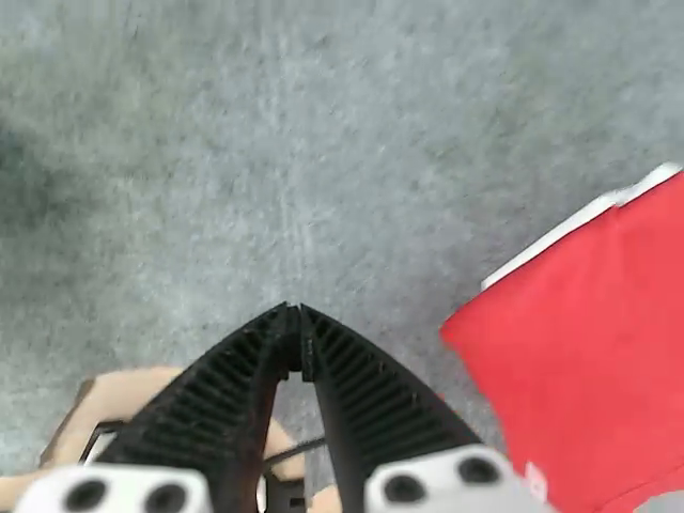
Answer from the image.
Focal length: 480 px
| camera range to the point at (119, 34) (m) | 0.223 |
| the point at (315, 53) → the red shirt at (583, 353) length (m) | 0.190 |
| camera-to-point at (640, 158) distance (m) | 0.256 |
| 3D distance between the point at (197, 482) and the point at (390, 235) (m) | 0.193 |
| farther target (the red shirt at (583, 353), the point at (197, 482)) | red shirt at (583, 353) |
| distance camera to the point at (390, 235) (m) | 0.255 |
